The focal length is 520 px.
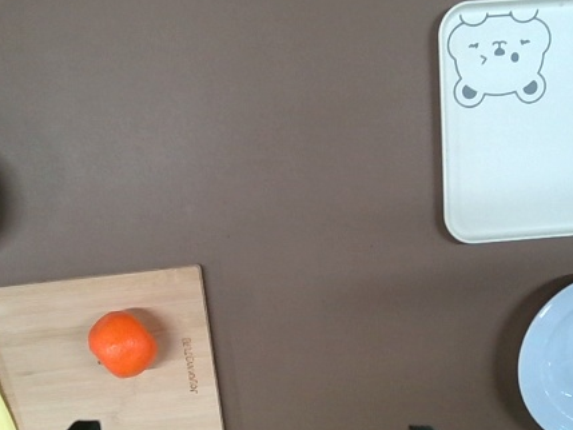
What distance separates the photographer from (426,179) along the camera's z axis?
0.603 m

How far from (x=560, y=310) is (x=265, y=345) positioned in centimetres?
34.9

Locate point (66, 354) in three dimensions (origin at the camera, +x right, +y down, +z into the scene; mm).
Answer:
(-263, 166, 603)

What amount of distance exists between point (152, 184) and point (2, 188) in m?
0.176

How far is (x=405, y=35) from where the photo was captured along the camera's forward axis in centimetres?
59.0

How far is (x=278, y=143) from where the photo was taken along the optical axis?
599 mm

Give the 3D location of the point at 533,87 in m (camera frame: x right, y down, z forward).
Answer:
(0.279, -0.143, 0.594)

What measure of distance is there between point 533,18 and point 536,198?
19.9 cm

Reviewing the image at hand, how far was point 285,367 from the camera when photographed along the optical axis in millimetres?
619

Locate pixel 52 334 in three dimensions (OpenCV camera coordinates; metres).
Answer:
(-0.277, 0.141, 0.601)

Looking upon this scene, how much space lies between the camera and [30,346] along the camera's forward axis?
1.974 feet

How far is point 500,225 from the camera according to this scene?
60.4 centimetres

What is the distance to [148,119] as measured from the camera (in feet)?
1.953

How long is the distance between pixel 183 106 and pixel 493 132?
353 millimetres

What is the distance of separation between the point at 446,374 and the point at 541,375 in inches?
4.32

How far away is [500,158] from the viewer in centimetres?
59.9

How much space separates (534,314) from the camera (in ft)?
2.025

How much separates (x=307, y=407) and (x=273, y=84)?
387 millimetres
